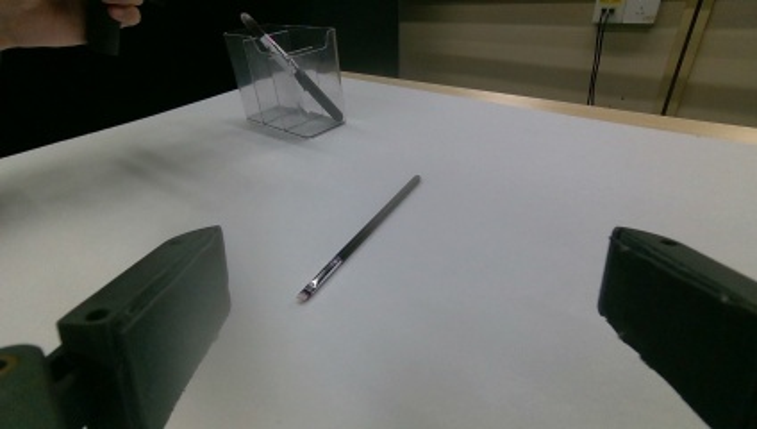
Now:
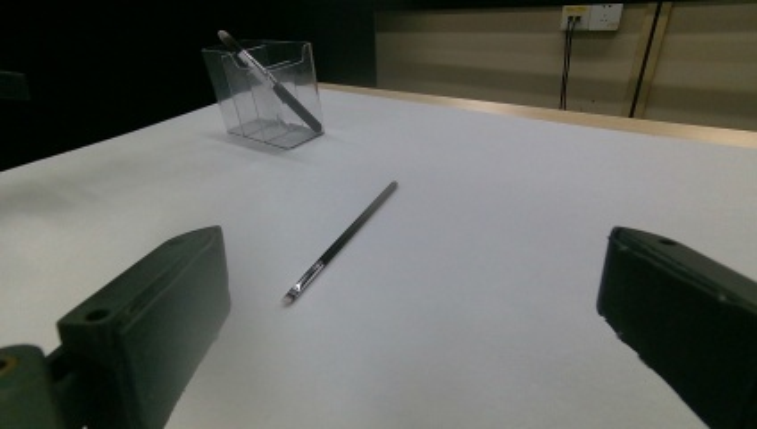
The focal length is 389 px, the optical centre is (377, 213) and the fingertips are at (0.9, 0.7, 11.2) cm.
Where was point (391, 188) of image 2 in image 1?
[414, 182]
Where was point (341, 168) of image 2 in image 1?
[362, 160]
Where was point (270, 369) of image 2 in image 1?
[281, 369]
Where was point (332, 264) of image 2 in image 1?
[350, 261]
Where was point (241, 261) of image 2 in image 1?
[252, 258]
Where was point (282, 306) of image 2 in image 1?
[298, 303]
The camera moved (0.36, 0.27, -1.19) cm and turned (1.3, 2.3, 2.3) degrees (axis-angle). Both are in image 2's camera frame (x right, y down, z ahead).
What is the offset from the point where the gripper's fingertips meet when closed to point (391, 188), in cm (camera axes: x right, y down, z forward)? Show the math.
In image 1: (414, 182)
Lens distortion: small
With the camera's turn undone = (414, 182) rotated by (-1.3, -2.3, -2.3) degrees = (397, 190)
Shift in x = 397 - 391 = 6 px, too small to triangulate
Estimated depth ~ 32.6 cm
Right of the camera = (x - centre x) * depth / focal length = (391 - 377) * 32.6 / 389 = 1.2 cm
Down from the camera = (y - centre y) * depth / focal length = (188 - 213) * 32.6 / 389 = -2.1 cm
From the fingertips = (right, down, depth) - fingertips = (1.2, -2.1, 32.6) - (0.9, 0.7, 11.2) = (0.3, -2.8, 21.4) cm
Between the fingers? no
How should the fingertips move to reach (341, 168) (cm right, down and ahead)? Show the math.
In image 1: (362, 160)
Lens distortion: small
With the camera's turn undone = (362, 160) rotated by (-1.3, -2.3, -2.3) degrees = (344, 170)
Shift in x = 344 - 341 = 3 px, too small to triangulate
Estimated depth ~ 37.3 cm
Right of the camera = (x - centre x) * depth / focal length = (341 - 377) * 37.3 / 389 = -3.5 cm
Down from the camera = (y - centre y) * depth / focal length = (168 - 213) * 37.3 / 389 = -4.3 cm
From the fingertips = (right, down, depth) - fingertips = (-3.5, -4.3, 37.3) - (0.9, 0.7, 11.2) = (-4.4, -5.0, 26.1) cm
Between the fingers? no
